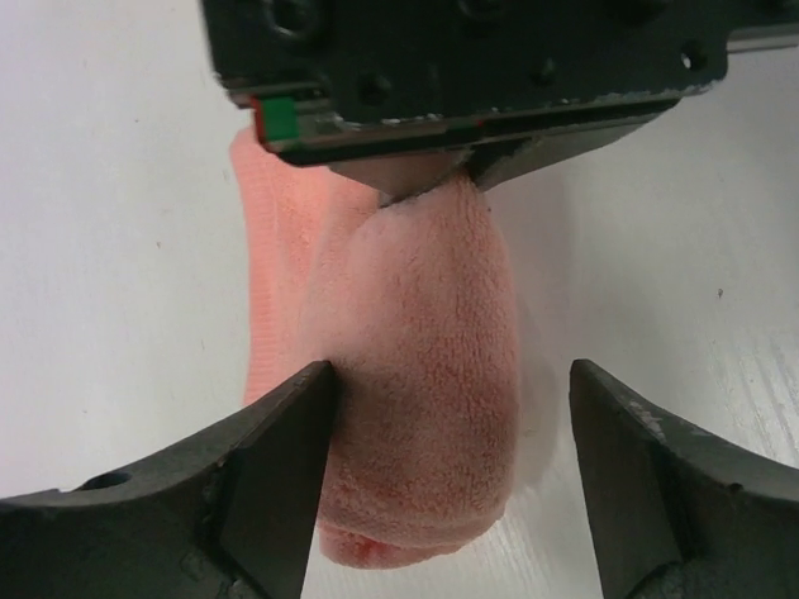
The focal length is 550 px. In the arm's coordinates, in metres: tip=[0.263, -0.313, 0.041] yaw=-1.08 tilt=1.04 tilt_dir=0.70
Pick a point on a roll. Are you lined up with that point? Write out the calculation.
Roll: at (421, 379)
Where the gripper would land if lowered straight down: (452, 374)
Offset right in the picture ≈ -0.001 m
Offset up in the picture ≈ 0.000 m
Picture right, in the arm's axes = (cos(yaw), sin(yaw)) = (cos(-1.08), sin(-1.08)) = (0.471, -0.882)
Picture up, in the arm's axes = (-sin(yaw), cos(yaw)) = (0.882, 0.471)
Move = offset right · picture right + offset up · picture up = -0.001 · (0.471, -0.882) + 0.000 · (0.882, 0.471) = (0.000, 0.001) m
Target = tip + move = (0.263, -0.313) + (0.000, 0.001) = (0.263, -0.312) m
Length of the move = √(0.000² + 0.001²) = 0.001 m
Lined up (within 0.02 m)? 0.001 < 0.02, so yes
